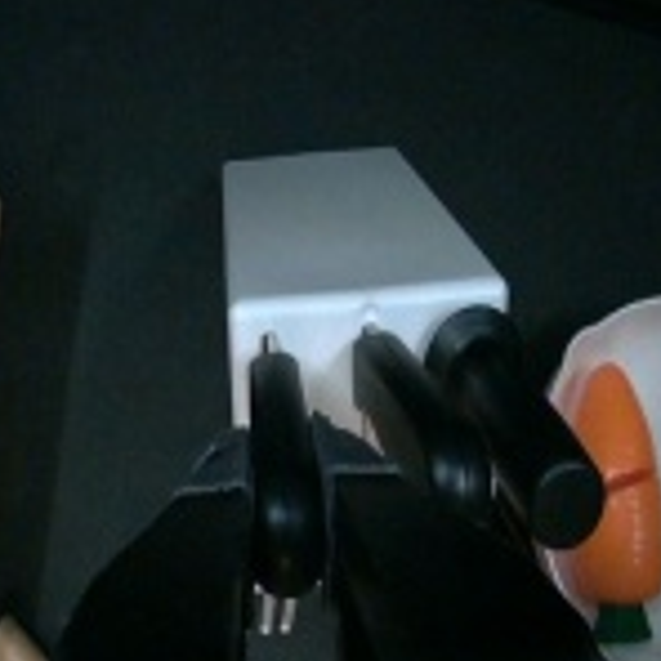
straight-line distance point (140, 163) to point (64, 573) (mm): 136
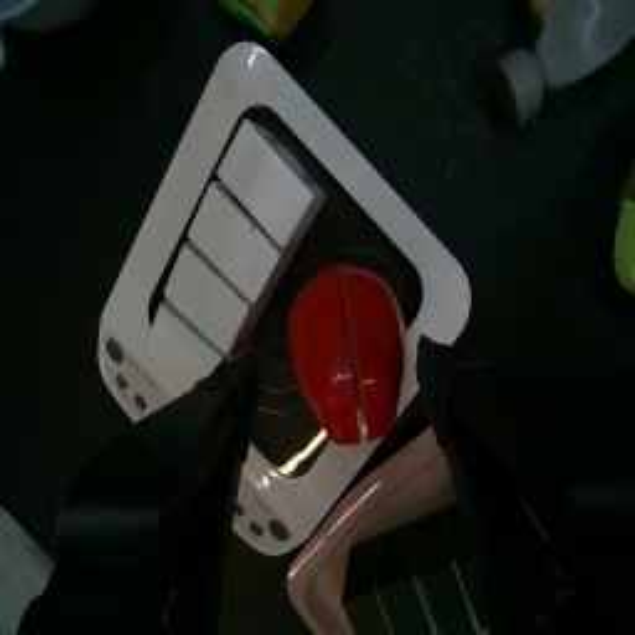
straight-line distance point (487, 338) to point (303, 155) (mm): 127
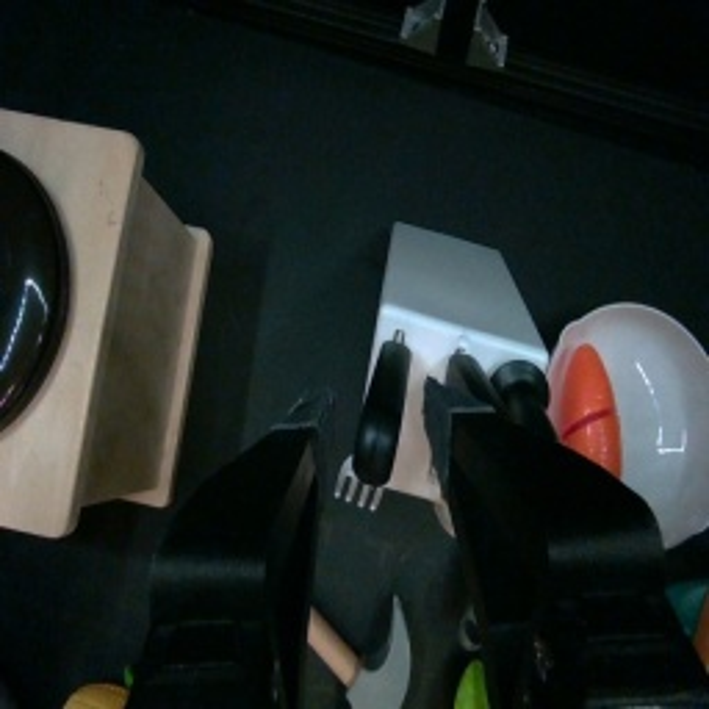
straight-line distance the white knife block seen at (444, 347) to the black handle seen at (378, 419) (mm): 59
